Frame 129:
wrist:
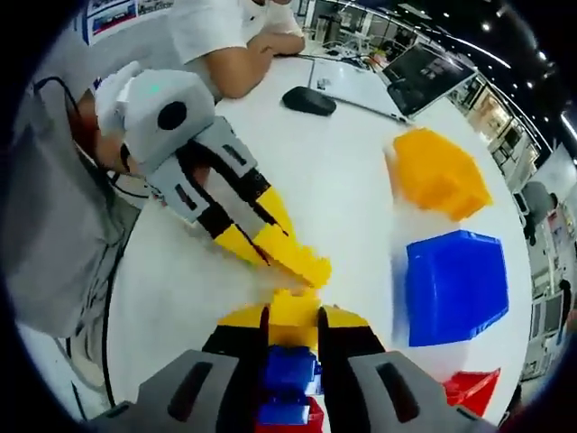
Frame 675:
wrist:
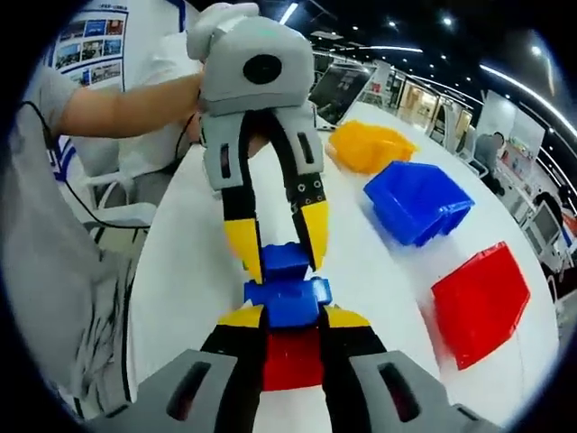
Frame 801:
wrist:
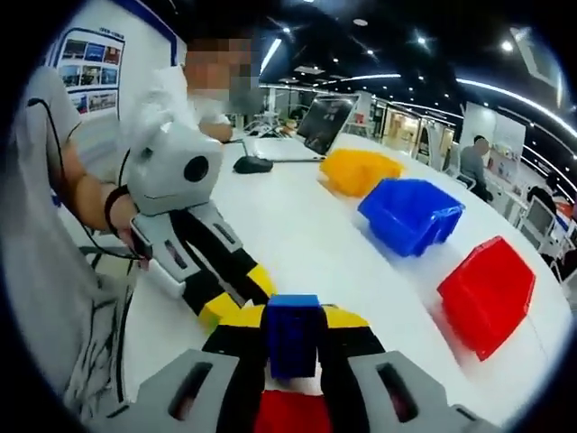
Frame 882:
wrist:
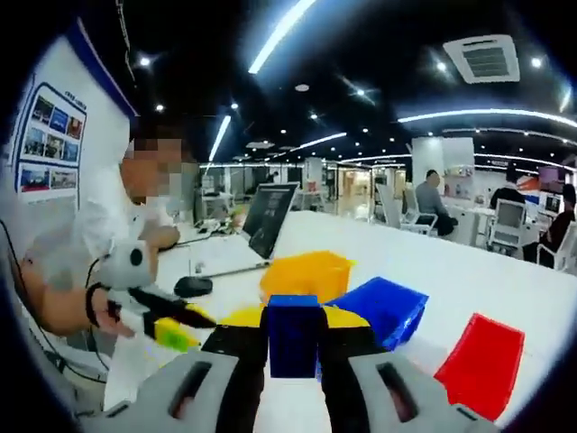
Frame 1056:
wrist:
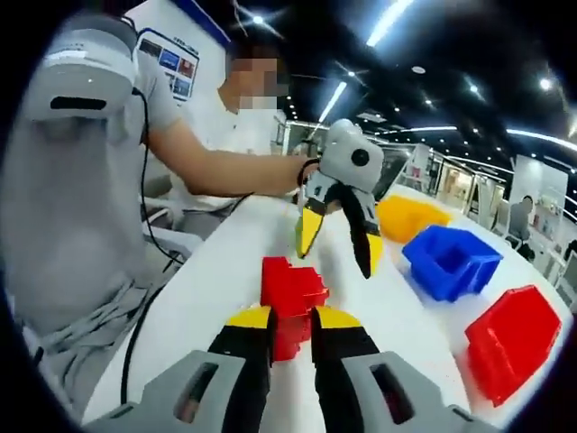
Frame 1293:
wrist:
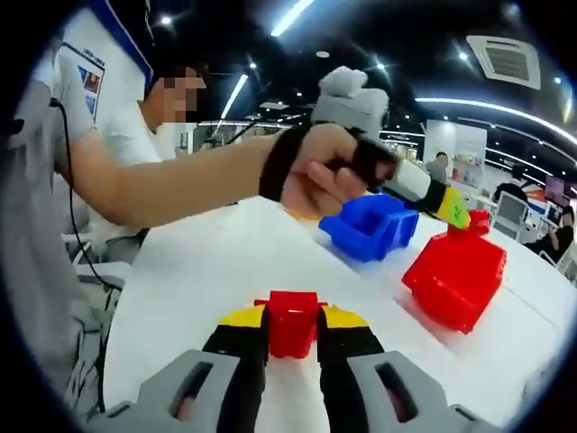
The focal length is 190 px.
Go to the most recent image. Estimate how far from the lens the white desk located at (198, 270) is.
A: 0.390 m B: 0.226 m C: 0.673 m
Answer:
B
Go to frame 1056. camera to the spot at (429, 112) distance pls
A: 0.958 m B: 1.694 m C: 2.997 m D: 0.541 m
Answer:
C
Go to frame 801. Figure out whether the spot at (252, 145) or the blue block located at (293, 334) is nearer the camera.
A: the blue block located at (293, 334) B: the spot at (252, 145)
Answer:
A
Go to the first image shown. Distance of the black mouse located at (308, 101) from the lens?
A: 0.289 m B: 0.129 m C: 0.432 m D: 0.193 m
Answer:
A
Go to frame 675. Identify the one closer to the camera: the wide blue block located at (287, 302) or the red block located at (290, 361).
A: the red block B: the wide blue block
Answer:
A
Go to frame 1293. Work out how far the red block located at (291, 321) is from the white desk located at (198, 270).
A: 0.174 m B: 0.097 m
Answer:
A
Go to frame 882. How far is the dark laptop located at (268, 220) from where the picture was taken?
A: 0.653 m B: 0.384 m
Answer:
A
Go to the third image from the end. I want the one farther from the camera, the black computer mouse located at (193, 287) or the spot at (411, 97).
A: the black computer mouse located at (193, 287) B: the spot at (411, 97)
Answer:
B
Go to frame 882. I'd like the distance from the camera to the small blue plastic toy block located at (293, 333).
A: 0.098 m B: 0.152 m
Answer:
A
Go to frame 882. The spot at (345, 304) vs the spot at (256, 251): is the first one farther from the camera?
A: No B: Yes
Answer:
A
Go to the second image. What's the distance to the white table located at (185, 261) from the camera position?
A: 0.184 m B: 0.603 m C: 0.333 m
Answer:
A
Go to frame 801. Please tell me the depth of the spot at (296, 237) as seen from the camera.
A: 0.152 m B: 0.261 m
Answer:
B
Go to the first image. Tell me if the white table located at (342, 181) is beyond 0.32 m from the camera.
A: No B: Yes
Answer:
A
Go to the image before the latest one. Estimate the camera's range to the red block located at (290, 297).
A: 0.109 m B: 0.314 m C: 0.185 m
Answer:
A
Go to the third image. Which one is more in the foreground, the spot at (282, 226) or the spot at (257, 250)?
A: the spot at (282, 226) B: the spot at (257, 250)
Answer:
B
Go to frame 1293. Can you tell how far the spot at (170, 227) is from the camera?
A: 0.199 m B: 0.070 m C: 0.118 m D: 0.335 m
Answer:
D
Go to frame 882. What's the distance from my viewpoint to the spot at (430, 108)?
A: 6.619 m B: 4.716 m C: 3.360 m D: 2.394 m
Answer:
D
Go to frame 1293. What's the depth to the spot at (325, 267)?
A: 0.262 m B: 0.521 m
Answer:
A
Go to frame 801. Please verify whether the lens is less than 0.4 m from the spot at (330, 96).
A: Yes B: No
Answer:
B
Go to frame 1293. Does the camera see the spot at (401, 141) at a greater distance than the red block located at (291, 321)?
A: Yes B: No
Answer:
A
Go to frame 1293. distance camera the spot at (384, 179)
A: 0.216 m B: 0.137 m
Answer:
B
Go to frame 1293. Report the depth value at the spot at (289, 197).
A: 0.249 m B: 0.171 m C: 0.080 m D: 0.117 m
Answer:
B
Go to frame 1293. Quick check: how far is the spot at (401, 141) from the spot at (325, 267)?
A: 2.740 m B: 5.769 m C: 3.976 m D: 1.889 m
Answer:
B
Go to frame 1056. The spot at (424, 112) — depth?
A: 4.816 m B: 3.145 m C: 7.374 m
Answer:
B
